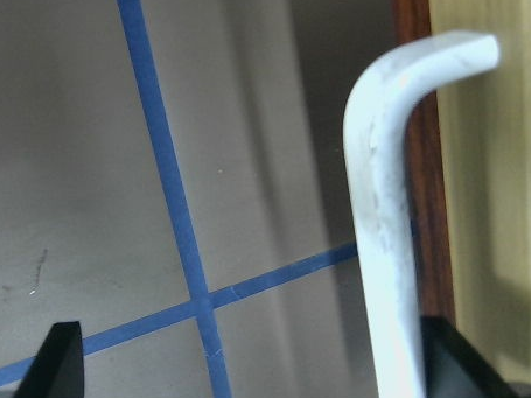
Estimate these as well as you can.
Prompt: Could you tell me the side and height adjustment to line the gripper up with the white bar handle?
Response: Shift 1.4 inches to the right and 3.0 inches up.

